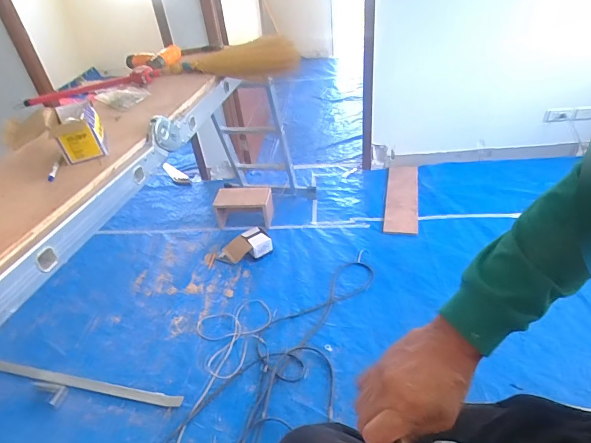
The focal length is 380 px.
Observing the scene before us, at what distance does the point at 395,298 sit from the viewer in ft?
5.31

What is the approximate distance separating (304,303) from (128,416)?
0.77 m

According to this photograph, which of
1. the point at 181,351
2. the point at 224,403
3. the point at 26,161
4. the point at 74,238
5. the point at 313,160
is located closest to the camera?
the point at 74,238

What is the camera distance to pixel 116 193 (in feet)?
2.57

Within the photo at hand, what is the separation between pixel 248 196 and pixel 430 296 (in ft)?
3.36

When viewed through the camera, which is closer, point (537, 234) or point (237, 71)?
point (537, 234)

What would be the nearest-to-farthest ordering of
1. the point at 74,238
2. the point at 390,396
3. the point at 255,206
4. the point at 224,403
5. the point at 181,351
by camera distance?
the point at 390,396 → the point at 74,238 → the point at 224,403 → the point at 181,351 → the point at 255,206

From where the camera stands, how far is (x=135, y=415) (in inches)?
51.87

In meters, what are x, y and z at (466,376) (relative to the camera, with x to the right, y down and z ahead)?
(0.171, 0.155, 0.380)

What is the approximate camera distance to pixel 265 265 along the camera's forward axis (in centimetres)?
186.1

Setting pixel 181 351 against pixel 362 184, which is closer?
pixel 181 351

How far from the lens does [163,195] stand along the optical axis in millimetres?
2430

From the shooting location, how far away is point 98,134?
2.601 ft

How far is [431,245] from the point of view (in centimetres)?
182.2

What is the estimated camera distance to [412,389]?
1.177ft

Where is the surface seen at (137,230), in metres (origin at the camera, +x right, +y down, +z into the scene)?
(-0.906, 0.049, 2.179)

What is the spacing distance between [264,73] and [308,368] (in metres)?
1.08

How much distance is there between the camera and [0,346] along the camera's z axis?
60.96 inches

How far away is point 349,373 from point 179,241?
1147 mm

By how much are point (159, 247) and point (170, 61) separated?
1.05m

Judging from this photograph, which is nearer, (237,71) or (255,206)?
(237,71)

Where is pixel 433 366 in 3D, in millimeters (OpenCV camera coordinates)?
(136, 143, 376)

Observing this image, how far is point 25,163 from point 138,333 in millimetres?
990
